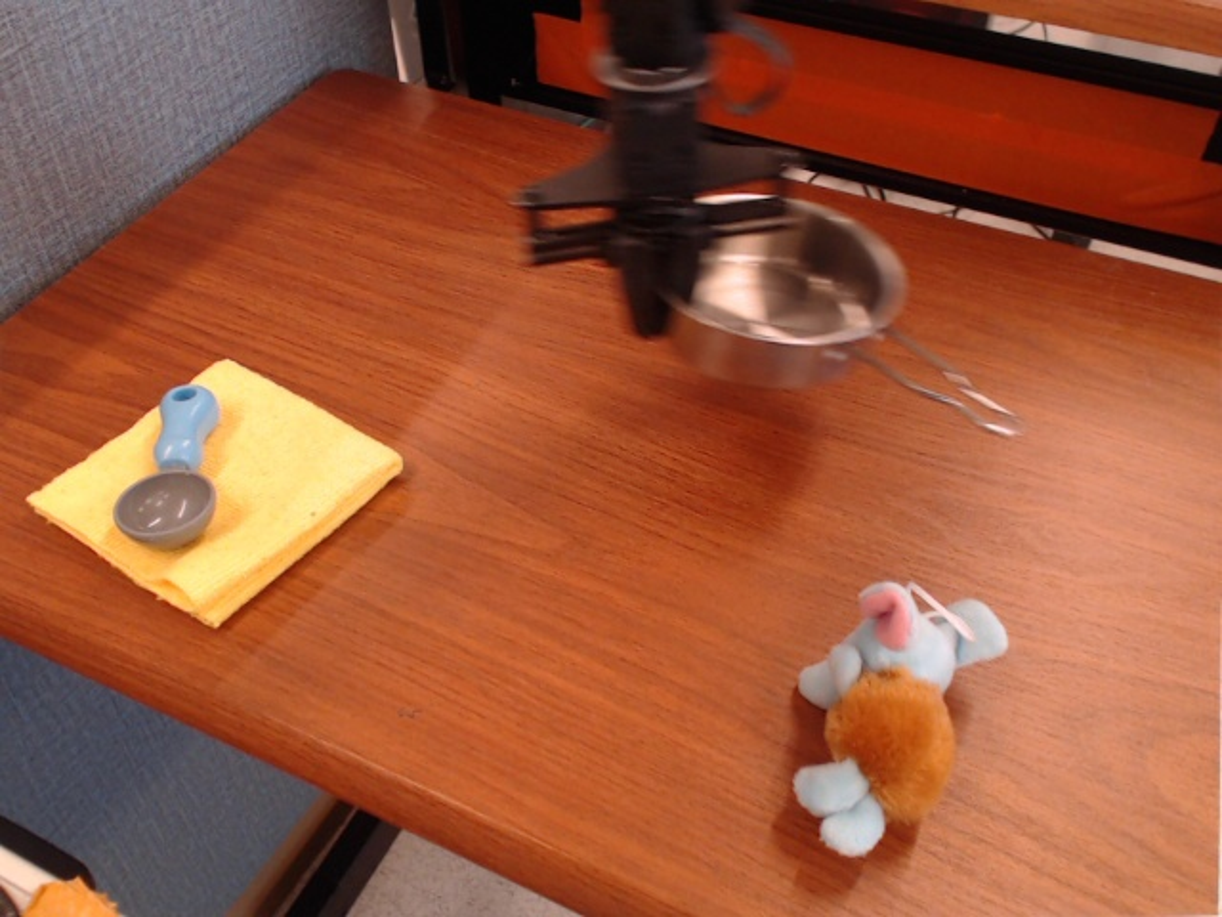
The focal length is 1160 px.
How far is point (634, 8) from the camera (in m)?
0.363
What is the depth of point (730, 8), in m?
0.372
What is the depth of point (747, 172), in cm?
41.4
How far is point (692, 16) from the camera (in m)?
0.365
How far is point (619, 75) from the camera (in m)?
0.377
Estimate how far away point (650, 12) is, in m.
0.362
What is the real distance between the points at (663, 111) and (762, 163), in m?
0.049
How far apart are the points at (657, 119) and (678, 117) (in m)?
0.007
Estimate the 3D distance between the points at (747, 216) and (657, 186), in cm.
4.2
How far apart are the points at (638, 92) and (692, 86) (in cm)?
1.7
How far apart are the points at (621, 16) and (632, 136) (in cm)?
4.0
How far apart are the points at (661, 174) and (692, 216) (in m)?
0.029
